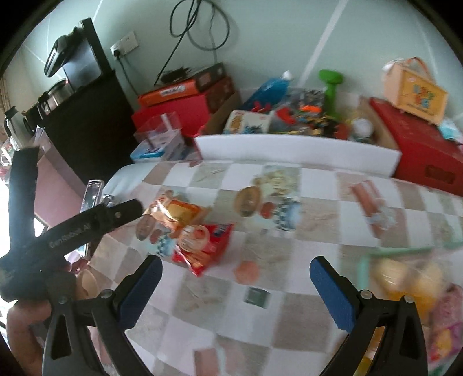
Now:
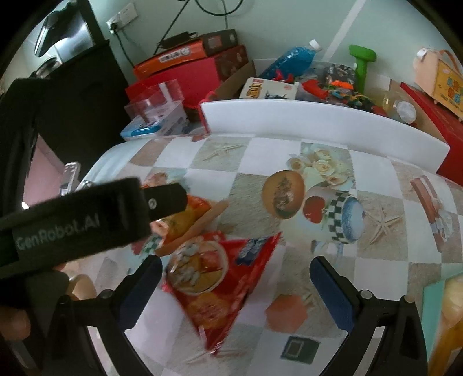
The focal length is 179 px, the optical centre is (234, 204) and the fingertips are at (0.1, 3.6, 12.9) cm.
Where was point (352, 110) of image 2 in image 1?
[306, 137]
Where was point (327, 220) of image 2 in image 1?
[273, 216]
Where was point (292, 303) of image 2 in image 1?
[250, 266]
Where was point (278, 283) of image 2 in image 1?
[241, 254]
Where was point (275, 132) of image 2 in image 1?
[249, 158]
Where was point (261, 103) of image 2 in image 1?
[237, 138]
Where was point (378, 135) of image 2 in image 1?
[328, 153]
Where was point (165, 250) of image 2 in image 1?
[175, 235]
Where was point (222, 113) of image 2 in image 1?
[210, 145]
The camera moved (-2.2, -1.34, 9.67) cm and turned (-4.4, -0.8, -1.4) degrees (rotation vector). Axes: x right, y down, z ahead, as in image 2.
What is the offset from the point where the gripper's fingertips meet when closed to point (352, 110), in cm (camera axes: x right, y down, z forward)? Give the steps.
Same point in image 1: (306, 137)
Lens distortion: too large to triangulate
Depth ≈ 16.1 cm
Right of the camera ≈ 14.5 cm
Down from the camera ≈ -11.6 cm
Offset = (right, down, depth) − fingertips = (14.5, -11.6, 16.1) − (0.1, 3.6, 12.9) = (14.4, -15.2, 3.2) cm
Between the fingers? no
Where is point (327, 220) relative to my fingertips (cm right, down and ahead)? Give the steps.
Same point in image 1: (273, 216)
Lens distortion: too large to triangulate
Depth ≈ 13.6 cm
Right of the camera ≈ 7.9 cm
Down from the camera ≈ 1.4 cm
Offset = (right, down, depth) − fingertips = (7.9, 1.4, 13.6) − (0.1, 3.6, 12.9) = (7.8, -2.2, 0.7) cm
Between the fingers? no
